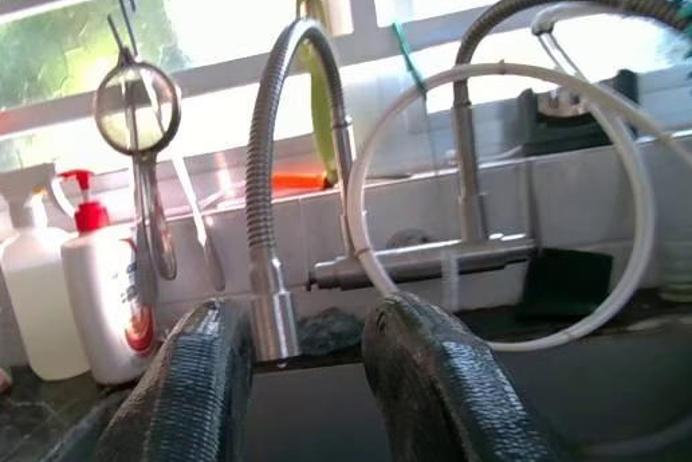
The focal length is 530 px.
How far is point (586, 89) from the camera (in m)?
0.381
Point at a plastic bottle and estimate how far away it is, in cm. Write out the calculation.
Pixel: (31, 263)
Edges: (22, 169), (53, 379)
Apparent size = sqrt((53 - 22)^2 + (379 - 169)^2) = 212 px
True size: about 19.9 cm
Depth = focal length * true size / apparent size = 530 * 19.9 / 212 = 49.8 cm
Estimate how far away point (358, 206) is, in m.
0.427
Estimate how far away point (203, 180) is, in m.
0.562
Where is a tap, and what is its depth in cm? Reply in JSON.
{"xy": [272, 321], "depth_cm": 26.4}
